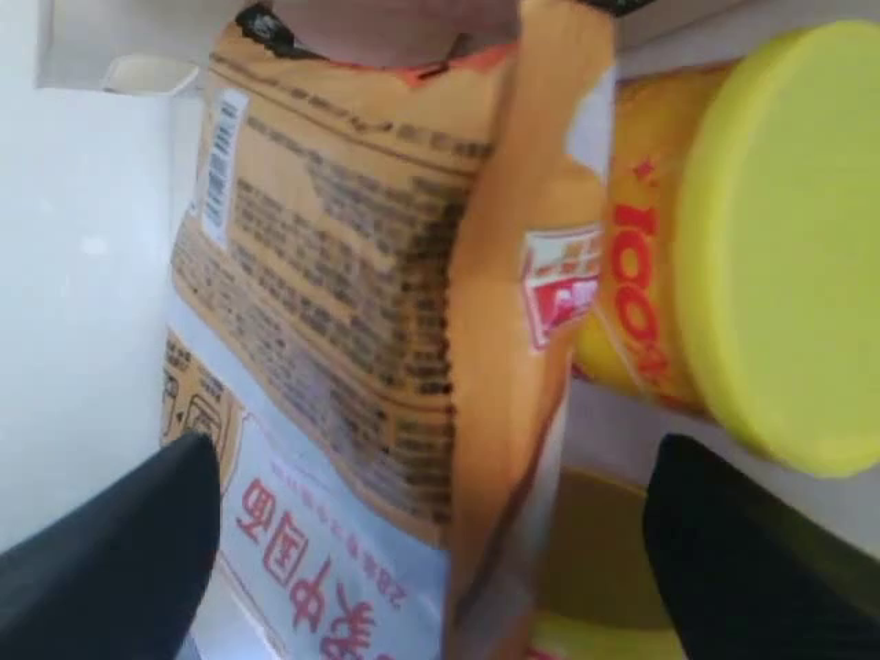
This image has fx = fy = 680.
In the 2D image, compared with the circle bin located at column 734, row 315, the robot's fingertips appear lower.
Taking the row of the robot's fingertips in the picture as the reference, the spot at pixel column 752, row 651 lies below it.
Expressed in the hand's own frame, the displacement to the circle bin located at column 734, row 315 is 4.2 cm right, 3.7 cm up and 1.3 cm back.
